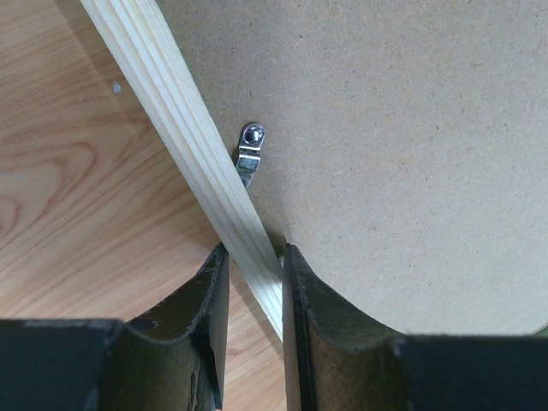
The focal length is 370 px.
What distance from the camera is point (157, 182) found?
5.02 inches

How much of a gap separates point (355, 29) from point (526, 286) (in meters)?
0.23

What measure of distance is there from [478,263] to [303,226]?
0.420ft

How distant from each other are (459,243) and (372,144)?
0.09 m

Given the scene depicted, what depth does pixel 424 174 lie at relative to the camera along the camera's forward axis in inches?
6.53

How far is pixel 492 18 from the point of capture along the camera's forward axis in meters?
0.14

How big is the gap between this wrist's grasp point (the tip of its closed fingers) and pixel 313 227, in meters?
0.03

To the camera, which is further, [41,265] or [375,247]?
[375,247]

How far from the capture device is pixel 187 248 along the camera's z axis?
0.15 m

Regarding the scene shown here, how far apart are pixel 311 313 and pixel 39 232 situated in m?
0.10

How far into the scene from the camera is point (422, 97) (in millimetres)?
145

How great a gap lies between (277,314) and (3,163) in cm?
12.1

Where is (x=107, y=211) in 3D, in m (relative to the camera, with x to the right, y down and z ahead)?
(-0.058, 0.002, 0.125)

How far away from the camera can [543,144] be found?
187 mm

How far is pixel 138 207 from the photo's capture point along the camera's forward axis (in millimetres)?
129

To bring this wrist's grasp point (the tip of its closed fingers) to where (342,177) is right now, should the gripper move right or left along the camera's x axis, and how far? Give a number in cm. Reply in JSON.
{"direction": "right", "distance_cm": 3.5}

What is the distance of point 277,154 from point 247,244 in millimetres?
36

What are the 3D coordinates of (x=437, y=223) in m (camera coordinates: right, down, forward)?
(0.081, 0.009, 0.187)

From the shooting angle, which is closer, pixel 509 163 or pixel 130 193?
pixel 130 193

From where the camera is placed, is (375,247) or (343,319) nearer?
(343,319)

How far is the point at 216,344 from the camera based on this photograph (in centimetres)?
9.0

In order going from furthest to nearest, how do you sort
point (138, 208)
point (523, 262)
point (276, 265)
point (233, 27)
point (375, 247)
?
1. point (523, 262)
2. point (375, 247)
3. point (276, 265)
4. point (138, 208)
5. point (233, 27)

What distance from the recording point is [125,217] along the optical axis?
0.423ft

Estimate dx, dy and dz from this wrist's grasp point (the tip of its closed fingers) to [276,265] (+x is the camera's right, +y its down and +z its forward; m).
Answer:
(0.008, 0.006, 0.004)

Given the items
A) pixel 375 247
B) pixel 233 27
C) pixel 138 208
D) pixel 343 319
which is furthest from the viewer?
pixel 375 247

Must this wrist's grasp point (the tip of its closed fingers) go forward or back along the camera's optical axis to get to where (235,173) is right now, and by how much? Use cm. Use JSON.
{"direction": "back", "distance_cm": 2.2}

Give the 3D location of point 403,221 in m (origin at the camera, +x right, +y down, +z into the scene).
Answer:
(0.061, 0.008, 0.177)
